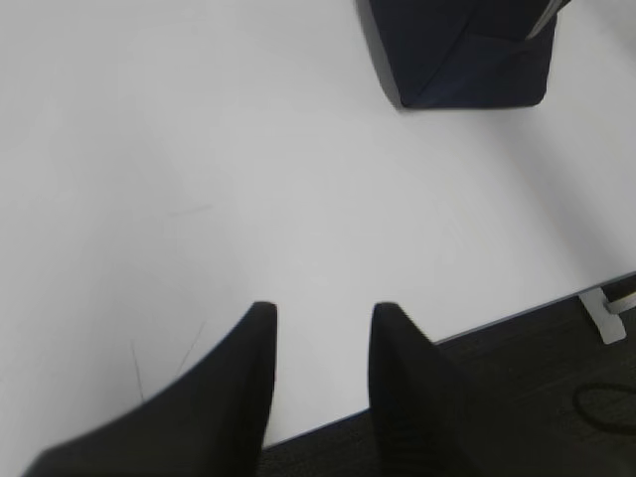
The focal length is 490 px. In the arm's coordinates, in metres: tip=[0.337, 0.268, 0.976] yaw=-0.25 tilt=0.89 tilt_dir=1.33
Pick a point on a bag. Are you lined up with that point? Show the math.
Bag: at (460, 54)
Where the gripper would land, going straight down: (322, 446)
Error right in the image ≈ 0.111 m
Error up in the image ≈ 0.293 m
Image right, in the arm's axes = (cos(yaw), sin(yaw)) = (cos(-0.25), sin(-0.25)) = (0.969, -0.247)
Image up, in the arm's axes = (-sin(yaw), cos(yaw)) = (0.247, 0.969)
Move = error right · image right + error up · image up = 0.111 · (0.969, -0.247) + 0.293 · (0.247, 0.969) = (0.180, 0.256) m
Target = tip + move = (0.337, 0.268) + (0.180, 0.256) = (0.517, 0.524) m
Length of the move = √(0.180² + 0.256²) = 0.313 m
Lined up (within 0.02 m)? 0.313 ≥ 0.02, so no
